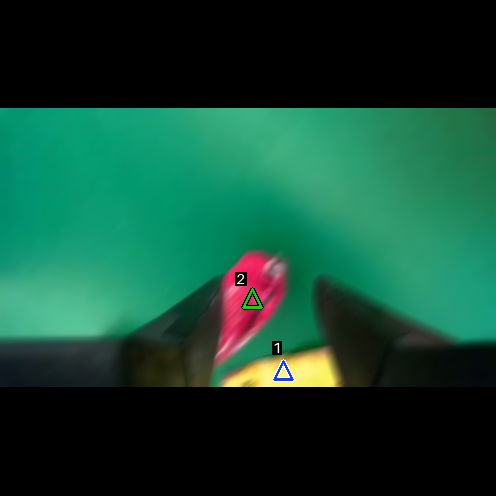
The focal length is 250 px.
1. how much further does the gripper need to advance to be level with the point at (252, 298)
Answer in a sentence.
I'd say 0.013 metres.
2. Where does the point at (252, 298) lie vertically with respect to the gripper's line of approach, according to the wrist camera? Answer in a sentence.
You need 0.013 metres down.
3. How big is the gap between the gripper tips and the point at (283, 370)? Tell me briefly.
0.058 metres in a straight line.
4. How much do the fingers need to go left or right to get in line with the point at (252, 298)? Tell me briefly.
0.008 metres to the left, approximately.
